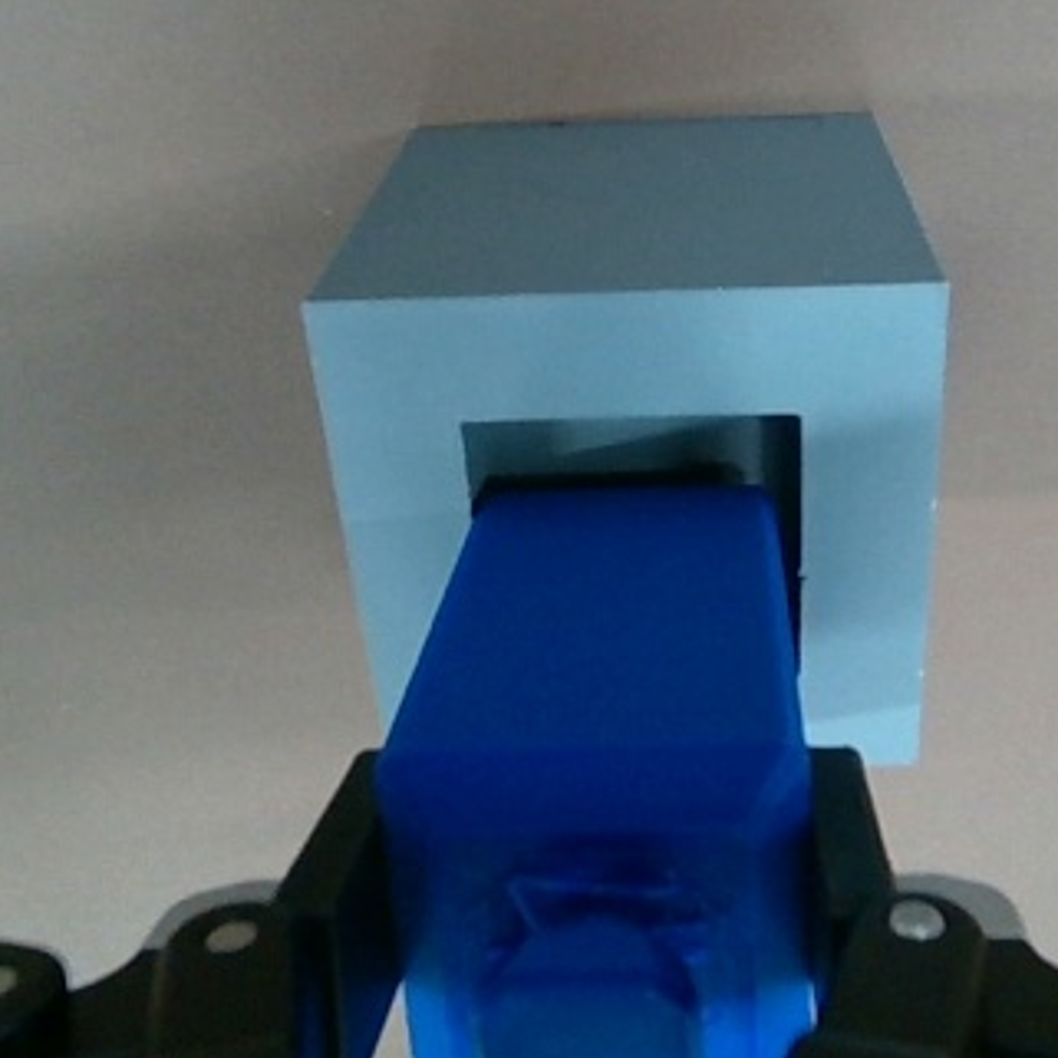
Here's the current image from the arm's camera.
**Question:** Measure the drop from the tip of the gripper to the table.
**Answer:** 0.126 m

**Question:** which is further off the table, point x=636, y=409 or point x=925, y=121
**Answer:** Point x=636, y=409

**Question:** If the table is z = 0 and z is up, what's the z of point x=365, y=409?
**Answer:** 0.079 m

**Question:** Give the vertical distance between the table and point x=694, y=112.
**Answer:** 0.000 m

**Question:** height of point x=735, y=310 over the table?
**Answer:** 0.080 m

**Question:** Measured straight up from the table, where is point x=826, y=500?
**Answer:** 0.081 m

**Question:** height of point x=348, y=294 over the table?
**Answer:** 0.077 m

